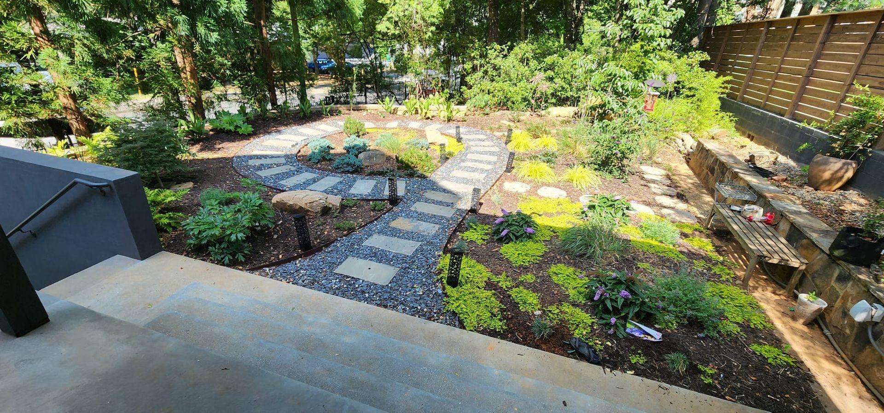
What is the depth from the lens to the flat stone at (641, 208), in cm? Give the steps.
Edges: (630, 203), (655, 213)
True size across the line of sight ≈ 37.4 cm
Size in the image = √((655 - 630)² + (213 - 203)²) = 27 px
Focal length ≈ 350 px
Distance = focal length × true size / size in the image = 350 × 37.4 / 27 = 484.8 cm
